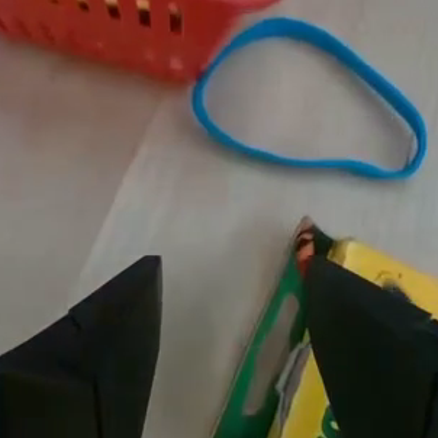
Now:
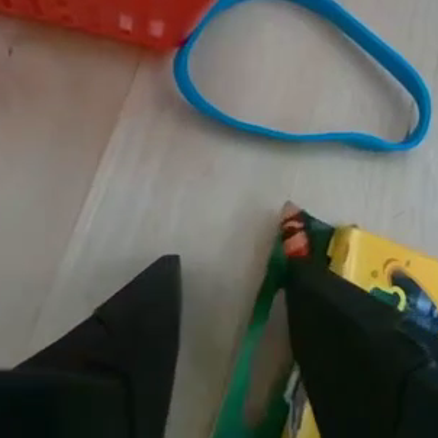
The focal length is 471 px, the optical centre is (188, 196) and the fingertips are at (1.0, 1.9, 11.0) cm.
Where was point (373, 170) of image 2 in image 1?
[372, 194]
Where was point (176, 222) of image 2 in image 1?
[188, 234]
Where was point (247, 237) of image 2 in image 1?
[255, 247]
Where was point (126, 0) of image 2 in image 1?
[149, 41]
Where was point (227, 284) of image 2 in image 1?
[233, 289]
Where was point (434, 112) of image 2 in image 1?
[432, 144]
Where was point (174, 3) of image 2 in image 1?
[189, 45]
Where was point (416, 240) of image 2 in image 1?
[411, 257]
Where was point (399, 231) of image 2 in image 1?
[395, 249]
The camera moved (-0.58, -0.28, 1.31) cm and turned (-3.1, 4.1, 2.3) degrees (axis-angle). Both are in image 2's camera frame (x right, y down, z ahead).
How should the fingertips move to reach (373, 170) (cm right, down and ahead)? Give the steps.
Match in image 1: (372, 194)
Lens distortion: small
Without the rotation = (372, 194) rotated by (3.1, -4.1, -2.3) degrees = (334, 162)
Parallax in x = 334 - 373 = -39 px
Pixels from centre = 334 - 188 = 146 px
Depth = (focal length * move right - pixels from centre * move ahead) / parallax = (471 * (-0.58) - 146 * 1.31) / (-39) = (-273.18 - 191.26) / (-39) = -464.44 / (-39) = 11.9 cm
Right of the camera = (x - centre x) * depth / focal length = (373 - 188) * 11.9 / 471 = 4.7 cm
Down from the camera = (y - centre y) * depth / focal length = (170 - 196) * 11.9 / 471 = -0.7 cm
From the fingertips = (right, down, depth) - fingertips = (4.7, -0.7, 11.9) - (1.0, 1.9, 11.0) = (3.7, -2.6, 0.9) cm
Would the fingertips close on that exact spot? no
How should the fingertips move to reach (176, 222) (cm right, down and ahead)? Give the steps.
Match in image 1: (188, 234)
Lens distortion: small
Without the rotation = (188, 234) rotated by (3.1, -4.1, -2.3) degrees = (155, 209)
Parallax in x = 155 - 176 = -21 px
Pixels from centre = 155 - 188 = -33 px
Depth = (focal length * move right - pixels from centre * move ahead) / parallax = (471 * (-0.58) - (-33) * 1.31) / (-21) = (-273.18 - (-43.23)) / (-21) = -229.95 / (-21) = 10.9 cm
Right of the camera = (x - centre x) * depth / focal length = (176 - 188) * 10.9 / 471 = -0.3 cm
Down from the camera = (y - centre y) * depth / focal length = (222 - 196) * 10.9 / 471 = 0.6 cm
From the fingertips = (right, down, depth) - fingertips = (-0.3, 0.6, 10.9) - (1.0, 1.9, 11.0) = (-1.3, -1.3, -0.1) cm
Would the fingertips close on that exact spot? maybe
